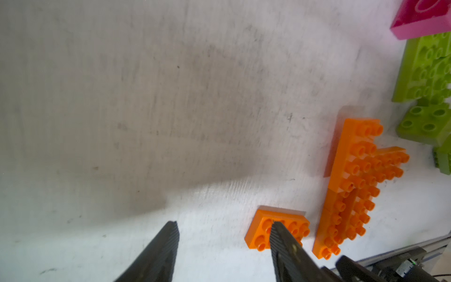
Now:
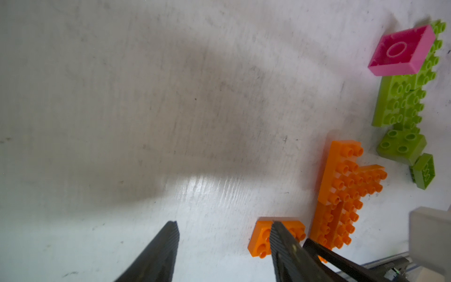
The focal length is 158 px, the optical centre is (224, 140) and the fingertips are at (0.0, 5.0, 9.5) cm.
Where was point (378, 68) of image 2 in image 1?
[402, 28]
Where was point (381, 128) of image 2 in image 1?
[403, 104]
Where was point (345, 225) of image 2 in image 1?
[359, 215]
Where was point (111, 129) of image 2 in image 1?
[75, 104]
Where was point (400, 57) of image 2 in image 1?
[432, 11]
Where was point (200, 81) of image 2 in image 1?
[183, 43]
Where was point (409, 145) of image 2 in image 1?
[437, 122]
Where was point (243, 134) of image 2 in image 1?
[239, 111]
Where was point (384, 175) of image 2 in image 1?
[406, 157]
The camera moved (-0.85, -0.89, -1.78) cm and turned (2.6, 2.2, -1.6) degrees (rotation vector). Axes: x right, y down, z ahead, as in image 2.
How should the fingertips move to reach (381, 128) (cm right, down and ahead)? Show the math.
Same point in image 1: (403, 104)
Lens distortion: small, but non-square pixels can throw off triangulation
Estimated depth: about 20.0 cm
Right of the camera = (x - centre x) * depth / focal length = (381 - 224) * 20.0 / 158 = 19.9 cm
Down from the camera = (y - centre y) * depth / focal length = (128 - 140) * 20.0 / 158 = -1.5 cm
From the fingertips = (right, down, depth) - fingertips = (19.9, -1.5, 20.0) - (0.0, 5.0, 9.5) = (19.9, -6.5, 10.5) cm
Between the fingers? no
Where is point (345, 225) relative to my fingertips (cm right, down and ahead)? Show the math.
Same point in image 1: (359, 215)
Lens distortion: small
Corrected for the turn = (359, 215) rotated by (-2.6, -2.2, 1.6) degrees = (350, 225)
Parallax in x = 350 - 345 = 5 px, too small to triangulate
Estimated depth: about 19.0 cm
Right of the camera: about 14.6 cm
Down from the camera: about 9.6 cm
From the fingertips = (right, down, depth) - fingertips = (14.6, 9.6, 19.0) - (0.0, 5.0, 9.5) = (14.6, 4.6, 9.5) cm
Between the fingers? no
